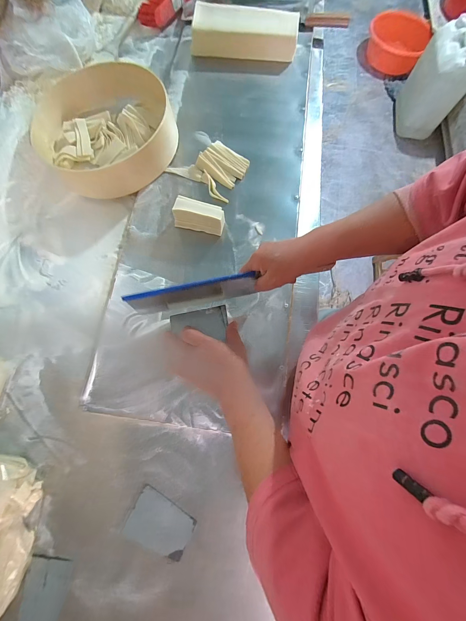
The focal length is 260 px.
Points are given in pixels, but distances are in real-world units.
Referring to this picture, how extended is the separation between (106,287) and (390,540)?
1.805 ft

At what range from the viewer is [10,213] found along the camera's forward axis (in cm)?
56.4

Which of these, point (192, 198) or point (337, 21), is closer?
point (192, 198)

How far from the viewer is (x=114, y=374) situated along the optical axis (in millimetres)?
474

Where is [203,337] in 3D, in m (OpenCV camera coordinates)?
(-0.045, 0.041, 0.398)

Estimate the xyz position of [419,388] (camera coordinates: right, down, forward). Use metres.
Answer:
(0.118, 0.049, 0.167)

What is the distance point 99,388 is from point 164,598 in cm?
33.3

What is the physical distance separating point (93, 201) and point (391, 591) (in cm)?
71.5

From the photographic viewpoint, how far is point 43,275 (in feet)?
1.785

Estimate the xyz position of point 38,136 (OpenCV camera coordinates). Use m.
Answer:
(-0.425, -0.380, 0.573)

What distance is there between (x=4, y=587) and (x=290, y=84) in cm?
115.7

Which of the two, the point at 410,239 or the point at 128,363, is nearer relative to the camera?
the point at 410,239

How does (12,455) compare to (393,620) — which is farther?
(12,455)

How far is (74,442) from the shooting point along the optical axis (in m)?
0.454

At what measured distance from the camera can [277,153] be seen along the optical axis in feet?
2.011

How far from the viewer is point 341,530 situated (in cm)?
18.7

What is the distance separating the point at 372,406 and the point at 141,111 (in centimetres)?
73.1

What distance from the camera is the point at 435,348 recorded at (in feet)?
0.536

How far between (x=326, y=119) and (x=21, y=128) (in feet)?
6.612

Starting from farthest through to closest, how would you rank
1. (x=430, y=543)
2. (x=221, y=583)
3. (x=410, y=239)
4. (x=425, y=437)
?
(x=221, y=583) > (x=410, y=239) > (x=425, y=437) > (x=430, y=543)

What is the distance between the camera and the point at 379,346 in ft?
0.711

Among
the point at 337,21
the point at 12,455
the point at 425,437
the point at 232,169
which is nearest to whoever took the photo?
the point at 425,437

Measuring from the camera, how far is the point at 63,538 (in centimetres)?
42.1
